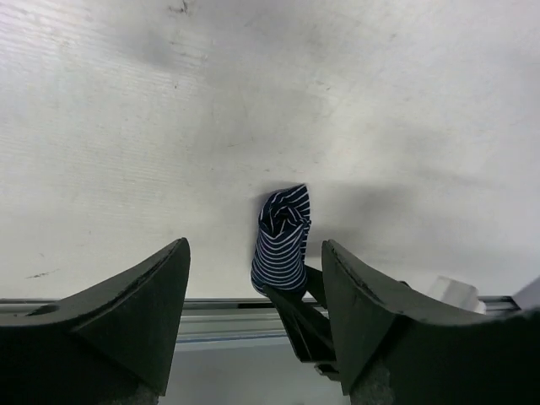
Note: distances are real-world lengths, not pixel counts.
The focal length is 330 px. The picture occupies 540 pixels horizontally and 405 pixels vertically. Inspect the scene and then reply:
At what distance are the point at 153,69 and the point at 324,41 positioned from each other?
109 millimetres

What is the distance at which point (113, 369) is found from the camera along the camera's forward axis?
2.99 inches

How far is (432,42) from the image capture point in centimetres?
23.0

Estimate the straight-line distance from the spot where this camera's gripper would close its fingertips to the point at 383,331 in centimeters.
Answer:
8.5

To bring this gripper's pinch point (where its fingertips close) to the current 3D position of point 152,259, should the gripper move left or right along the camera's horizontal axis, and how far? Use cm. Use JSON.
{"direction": "left", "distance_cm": 3.5}

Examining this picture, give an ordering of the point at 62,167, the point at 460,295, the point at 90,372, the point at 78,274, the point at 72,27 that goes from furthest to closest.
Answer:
the point at 78,274 → the point at 62,167 → the point at 460,295 → the point at 72,27 → the point at 90,372

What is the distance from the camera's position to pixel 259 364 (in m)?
0.573

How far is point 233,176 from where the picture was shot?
0.272 metres

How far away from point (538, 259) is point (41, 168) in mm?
691

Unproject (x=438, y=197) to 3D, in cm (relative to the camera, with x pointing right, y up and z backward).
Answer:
(18.4, 1.0, -35.7)

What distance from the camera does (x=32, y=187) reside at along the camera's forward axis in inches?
9.26

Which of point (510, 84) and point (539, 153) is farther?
point (539, 153)

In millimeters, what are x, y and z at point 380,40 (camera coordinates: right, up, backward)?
(75, 111, -220)

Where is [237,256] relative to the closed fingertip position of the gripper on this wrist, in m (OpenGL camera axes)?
(-0.027, -0.035, -0.197)

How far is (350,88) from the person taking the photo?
9.48 inches

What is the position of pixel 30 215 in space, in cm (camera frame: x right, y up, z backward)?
(-18.2, -0.7, -25.1)

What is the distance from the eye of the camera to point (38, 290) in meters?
0.311

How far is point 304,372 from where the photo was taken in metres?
0.662

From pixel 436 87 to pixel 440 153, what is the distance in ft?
0.245

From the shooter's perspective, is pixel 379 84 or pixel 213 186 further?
pixel 213 186

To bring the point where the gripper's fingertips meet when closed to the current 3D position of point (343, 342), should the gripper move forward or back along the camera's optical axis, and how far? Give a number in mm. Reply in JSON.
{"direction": "back", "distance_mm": 41}

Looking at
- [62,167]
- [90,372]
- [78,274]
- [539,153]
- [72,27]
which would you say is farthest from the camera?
[539,153]

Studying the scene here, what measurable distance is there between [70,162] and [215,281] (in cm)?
19.7

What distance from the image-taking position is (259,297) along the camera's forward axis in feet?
1.364

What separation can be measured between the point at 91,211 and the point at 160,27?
153 millimetres

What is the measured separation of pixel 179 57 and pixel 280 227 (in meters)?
0.159

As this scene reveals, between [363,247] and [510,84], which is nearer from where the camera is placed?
[510,84]
